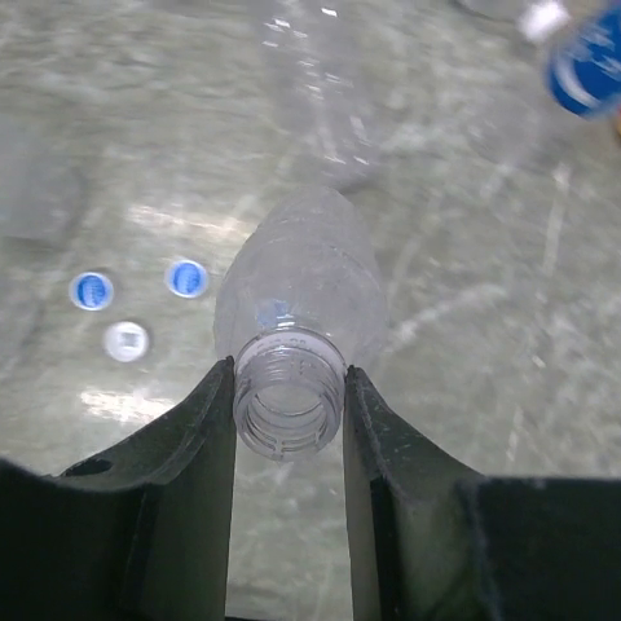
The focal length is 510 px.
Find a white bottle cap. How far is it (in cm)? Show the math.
Location: (126, 337)
Edges: (104, 341), (149, 341)
Span in the image = 149 - 104 = 45 px
True span ~ 3.5 cm
Depth = focal length * true span / span in the image = 510 * 3.5 / 45 = 39.7 cm
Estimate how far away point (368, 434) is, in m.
0.094
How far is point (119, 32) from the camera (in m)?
0.386
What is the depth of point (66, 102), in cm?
38.4
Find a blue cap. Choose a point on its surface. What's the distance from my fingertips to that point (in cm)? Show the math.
Where the fingertips would meet: pixel (297, 374), depth ~ 14.9 cm
Blue cap: pixel (185, 278), depth ~ 39.9 cm
Ahead = object depth - fingertip depth = 39.9 - 14.9 = 25.0 cm
Right of the fingertips ~ -9.8 cm
Down from the fingertips ~ -4.5 cm
Distance = sqrt(ahead**2 + right**2 + down**2) = sqrt(25.0**2 + (-9.8)**2 + (-4.5)**2) = 27.2 cm
